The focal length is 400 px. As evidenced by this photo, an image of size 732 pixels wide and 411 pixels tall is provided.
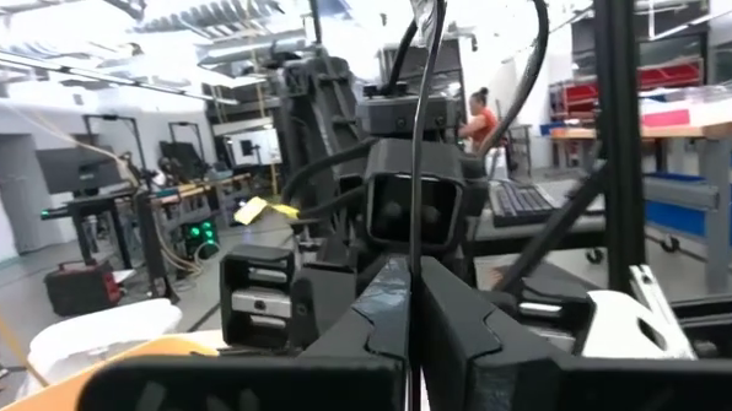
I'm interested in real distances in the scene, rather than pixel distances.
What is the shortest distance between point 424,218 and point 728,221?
2.230 m

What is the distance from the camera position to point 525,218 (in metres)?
0.865

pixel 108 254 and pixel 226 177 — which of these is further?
pixel 226 177

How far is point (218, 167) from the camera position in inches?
206.82

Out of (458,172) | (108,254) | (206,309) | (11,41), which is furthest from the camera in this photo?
(11,41)

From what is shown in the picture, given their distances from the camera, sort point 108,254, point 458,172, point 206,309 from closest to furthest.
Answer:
point 458,172, point 206,309, point 108,254

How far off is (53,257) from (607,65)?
607.8 cm

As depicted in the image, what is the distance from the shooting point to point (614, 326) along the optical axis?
1.412ft

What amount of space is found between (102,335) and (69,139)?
15.186 feet

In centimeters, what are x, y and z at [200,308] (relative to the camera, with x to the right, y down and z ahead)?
(-128.9, 80.6, 310.3)

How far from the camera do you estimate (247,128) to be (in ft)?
17.271

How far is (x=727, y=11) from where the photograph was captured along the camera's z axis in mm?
4654

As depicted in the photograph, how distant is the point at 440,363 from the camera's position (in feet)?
0.265

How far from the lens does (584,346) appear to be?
0.608 feet

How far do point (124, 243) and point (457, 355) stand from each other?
4300 mm

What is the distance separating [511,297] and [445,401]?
0.126 m

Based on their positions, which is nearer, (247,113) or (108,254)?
(108,254)

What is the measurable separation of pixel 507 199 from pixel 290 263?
36.01 inches

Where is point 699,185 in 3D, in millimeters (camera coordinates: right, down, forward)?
(1554, -92, 1810)

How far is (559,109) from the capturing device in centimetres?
480.5

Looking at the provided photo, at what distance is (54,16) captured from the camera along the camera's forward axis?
420.0 centimetres

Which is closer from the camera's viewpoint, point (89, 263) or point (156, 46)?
point (89, 263)

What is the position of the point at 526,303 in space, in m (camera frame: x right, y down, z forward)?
(0.077, 0.047, 0.189)
